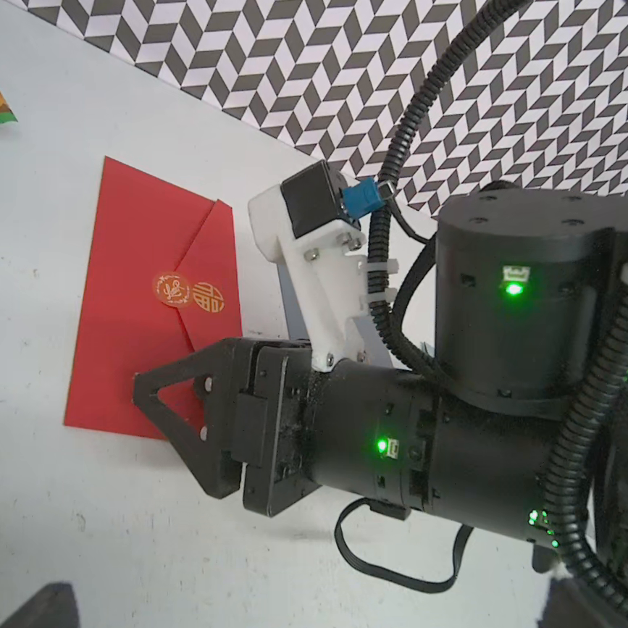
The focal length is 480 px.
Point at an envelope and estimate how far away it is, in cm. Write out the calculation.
Location: (160, 306)
Edges: (84, 291), (240, 315)
Apparent span = sqrt((240 - 84)^2 + (315 - 291)^2) = 158 px
Physical span: about 11.5 cm
Distance = focal length * physical span / apparent span = 480 * 11.5 / 158 = 34.9 cm
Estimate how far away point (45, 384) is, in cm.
26.6
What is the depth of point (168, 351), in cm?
32.4
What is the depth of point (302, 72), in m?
0.539
